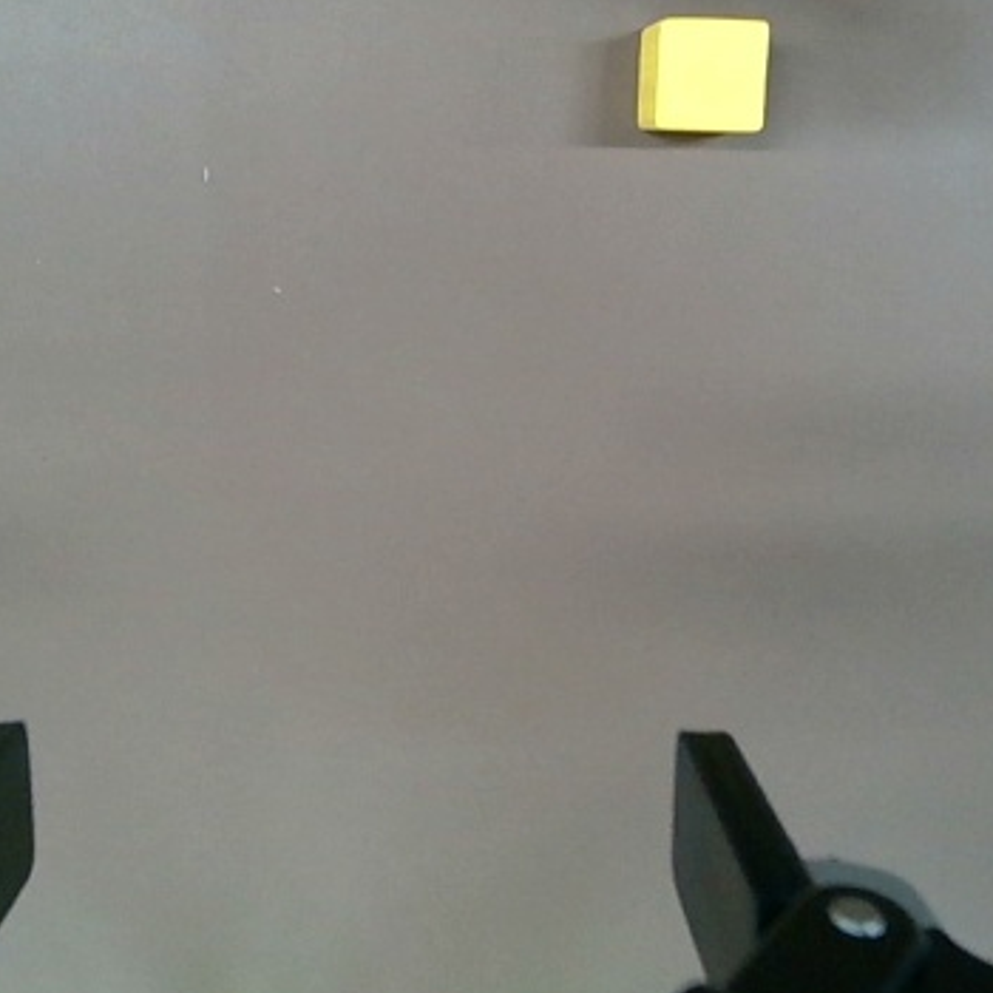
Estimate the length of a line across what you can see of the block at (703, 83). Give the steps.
True size: about 5.1 cm
Endpoints: (703, 18), (703, 134)
Size in pixels = 134 - 18 = 116 px
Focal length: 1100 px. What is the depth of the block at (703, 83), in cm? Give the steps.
Depth = focal length * true size / size in pixels = 1100 * 5.1 / 116 = 48.4 cm
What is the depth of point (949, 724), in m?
0.61
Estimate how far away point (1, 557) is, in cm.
59.2
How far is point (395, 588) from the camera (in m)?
0.59
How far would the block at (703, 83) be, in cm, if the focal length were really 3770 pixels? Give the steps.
Depth = focal length * true size / size in pixels = 3770 * 5.1 / 116 = 165.8 cm
